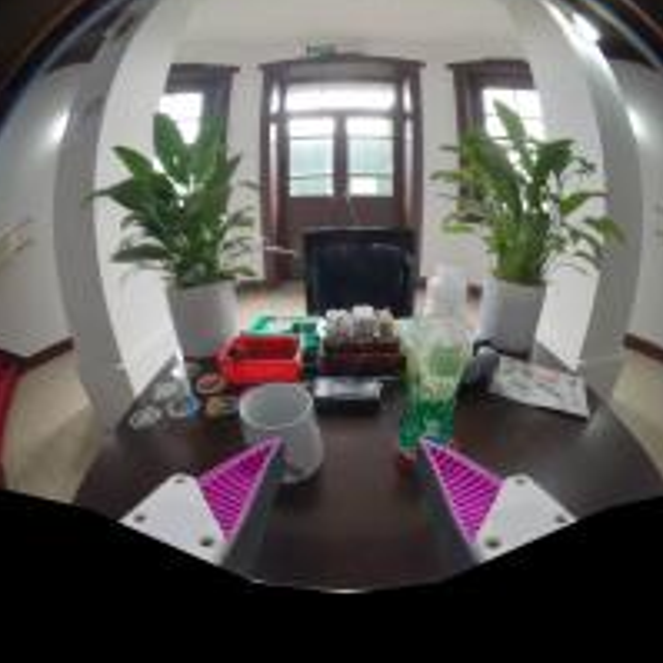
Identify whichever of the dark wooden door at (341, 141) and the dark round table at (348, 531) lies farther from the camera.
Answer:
the dark wooden door
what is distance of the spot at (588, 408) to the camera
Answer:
335 millimeters
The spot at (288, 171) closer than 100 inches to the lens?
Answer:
no
